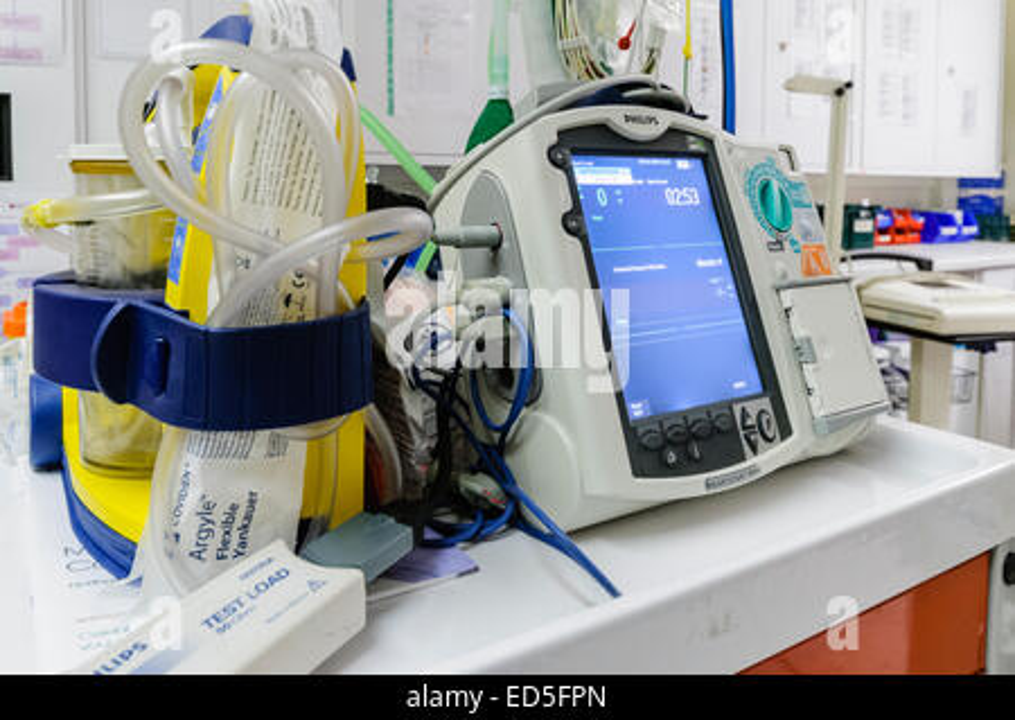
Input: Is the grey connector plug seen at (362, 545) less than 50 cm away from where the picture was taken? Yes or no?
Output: No.
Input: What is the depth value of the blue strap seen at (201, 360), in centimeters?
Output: 62.3 cm.
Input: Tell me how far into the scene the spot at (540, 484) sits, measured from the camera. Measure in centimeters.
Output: 77.6 cm.
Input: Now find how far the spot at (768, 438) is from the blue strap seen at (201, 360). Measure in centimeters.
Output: 43.4 cm.
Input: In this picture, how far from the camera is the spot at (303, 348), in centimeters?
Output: 63.8 cm.
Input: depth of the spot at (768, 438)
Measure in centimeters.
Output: 84.4 cm.
